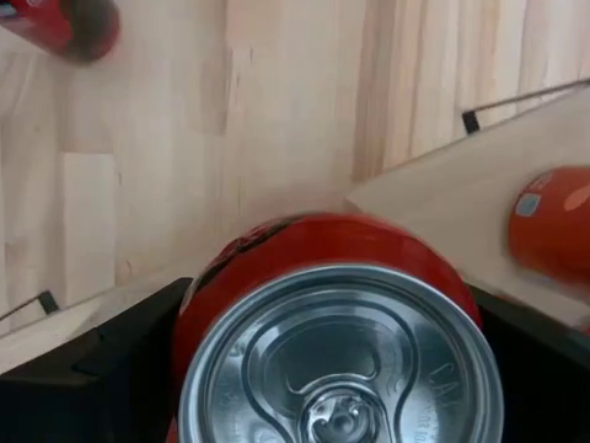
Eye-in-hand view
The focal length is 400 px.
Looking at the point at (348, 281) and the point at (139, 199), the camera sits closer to the point at (348, 281).
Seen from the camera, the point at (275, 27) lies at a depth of 33 cm.
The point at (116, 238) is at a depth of 34 cm.
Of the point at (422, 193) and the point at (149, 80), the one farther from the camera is the point at (149, 80).
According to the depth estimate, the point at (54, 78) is 32 cm from the camera.
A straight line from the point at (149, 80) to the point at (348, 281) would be 31 cm long.
